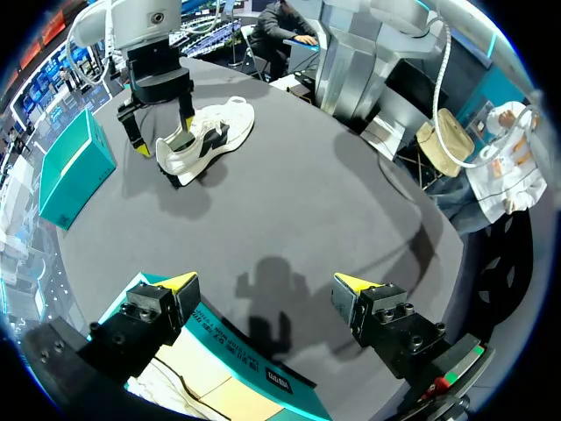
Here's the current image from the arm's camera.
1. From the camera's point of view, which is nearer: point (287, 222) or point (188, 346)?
Point (188, 346), I think.
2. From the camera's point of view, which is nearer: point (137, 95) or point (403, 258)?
Point (137, 95), I think.
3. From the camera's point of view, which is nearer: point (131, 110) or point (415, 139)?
Point (131, 110), I think.
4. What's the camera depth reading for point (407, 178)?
46.7 cm.
